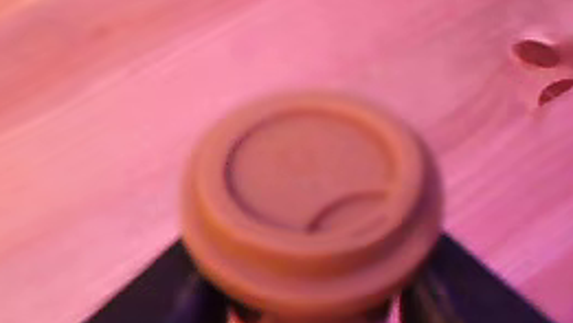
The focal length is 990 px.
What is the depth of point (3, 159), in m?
0.333
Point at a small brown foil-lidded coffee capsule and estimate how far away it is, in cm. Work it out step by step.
Location: (312, 194)
Edges: (190, 169), (405, 284)
Size in the image = sqrt((405 - 190)**2 + (284 - 169)**2) = 244 px
True size ~ 2.5 cm
Depth = focal length * true size / size in the image = 990 * 2.5 / 244 = 10.1 cm
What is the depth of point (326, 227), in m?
0.099
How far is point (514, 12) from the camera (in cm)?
37.7
